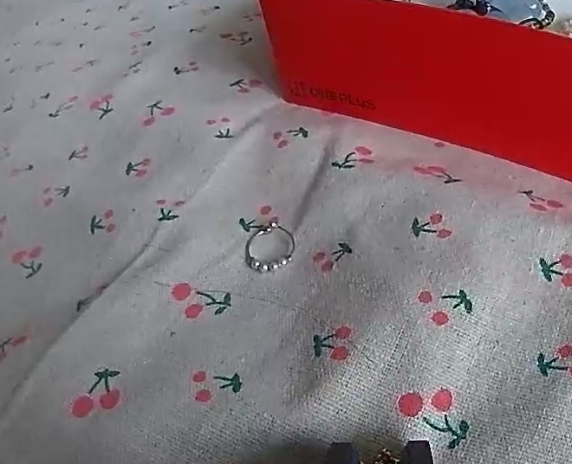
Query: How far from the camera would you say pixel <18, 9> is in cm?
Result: 52.3 cm.
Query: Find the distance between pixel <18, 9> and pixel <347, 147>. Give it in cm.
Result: 52.4 cm.
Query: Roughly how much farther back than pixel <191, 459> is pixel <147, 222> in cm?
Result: 6.1 cm.
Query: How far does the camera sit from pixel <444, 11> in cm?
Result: 15.2 cm.
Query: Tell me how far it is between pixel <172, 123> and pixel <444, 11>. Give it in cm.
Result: 11.8 cm.
